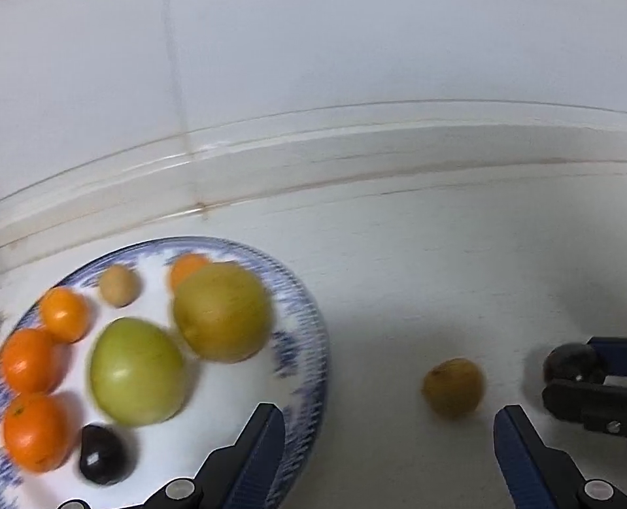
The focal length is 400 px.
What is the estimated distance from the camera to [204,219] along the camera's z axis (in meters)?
0.31

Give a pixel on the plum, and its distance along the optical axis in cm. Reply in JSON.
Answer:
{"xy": [571, 362], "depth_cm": 13.5}

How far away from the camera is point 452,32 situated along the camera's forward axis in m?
0.28

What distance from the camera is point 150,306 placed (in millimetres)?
231

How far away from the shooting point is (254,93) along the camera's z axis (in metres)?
0.29

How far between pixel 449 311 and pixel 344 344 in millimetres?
62

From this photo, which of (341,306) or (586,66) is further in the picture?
(586,66)

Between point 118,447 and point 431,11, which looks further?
point 431,11

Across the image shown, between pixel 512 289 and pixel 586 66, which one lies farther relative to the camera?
pixel 586 66

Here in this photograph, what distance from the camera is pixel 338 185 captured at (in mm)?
331

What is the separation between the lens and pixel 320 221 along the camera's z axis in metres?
0.29

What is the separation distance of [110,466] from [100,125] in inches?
9.58

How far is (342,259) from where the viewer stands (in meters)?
0.25

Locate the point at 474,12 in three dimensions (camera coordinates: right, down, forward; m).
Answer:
(0.120, -0.207, 0.270)

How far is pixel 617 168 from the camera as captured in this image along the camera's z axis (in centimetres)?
35.7

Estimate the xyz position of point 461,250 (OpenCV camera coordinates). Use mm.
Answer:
(97, -4, 253)

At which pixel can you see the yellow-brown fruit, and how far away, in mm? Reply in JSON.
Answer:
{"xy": [453, 388], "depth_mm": 151}

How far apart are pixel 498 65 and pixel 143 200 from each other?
32.0 cm

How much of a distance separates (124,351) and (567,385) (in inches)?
6.96
